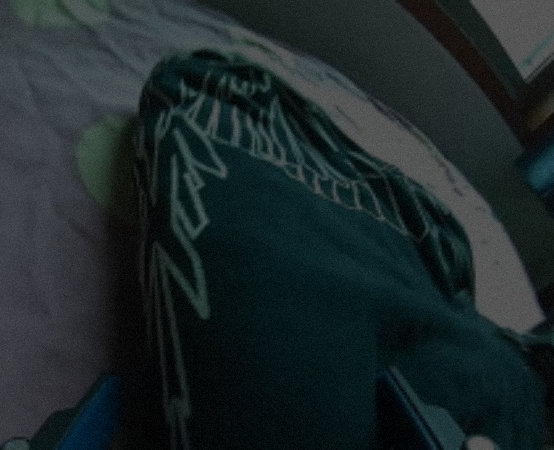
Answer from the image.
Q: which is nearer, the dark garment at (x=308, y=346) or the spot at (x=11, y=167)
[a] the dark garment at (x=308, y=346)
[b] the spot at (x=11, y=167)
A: [a] the dark garment at (x=308, y=346)
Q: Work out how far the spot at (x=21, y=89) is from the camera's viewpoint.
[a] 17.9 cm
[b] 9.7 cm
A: [a] 17.9 cm
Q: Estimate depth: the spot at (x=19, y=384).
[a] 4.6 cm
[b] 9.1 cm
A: [b] 9.1 cm
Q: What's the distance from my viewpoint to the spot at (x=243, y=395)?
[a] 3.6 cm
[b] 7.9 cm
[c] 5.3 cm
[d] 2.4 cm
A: [b] 7.9 cm
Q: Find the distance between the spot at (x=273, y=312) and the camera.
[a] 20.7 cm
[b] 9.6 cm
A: [b] 9.6 cm
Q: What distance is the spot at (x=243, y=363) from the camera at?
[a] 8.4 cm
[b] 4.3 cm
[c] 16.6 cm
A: [a] 8.4 cm
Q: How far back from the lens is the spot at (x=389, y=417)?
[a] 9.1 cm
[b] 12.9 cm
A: [a] 9.1 cm
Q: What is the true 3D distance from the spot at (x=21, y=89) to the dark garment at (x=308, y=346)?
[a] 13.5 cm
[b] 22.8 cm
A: [b] 22.8 cm
